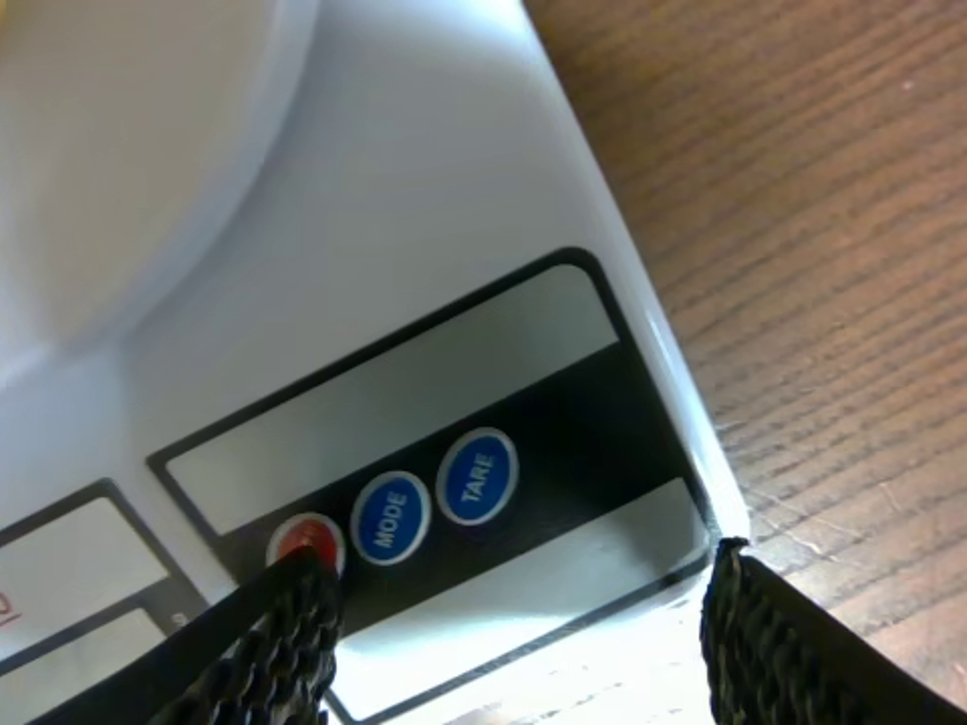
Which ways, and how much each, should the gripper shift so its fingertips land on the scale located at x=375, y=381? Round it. Left: 2 cm, up: 3 cm, forward: 1 cm
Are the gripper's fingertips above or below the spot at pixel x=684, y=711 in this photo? Above
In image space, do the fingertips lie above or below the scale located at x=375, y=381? Below
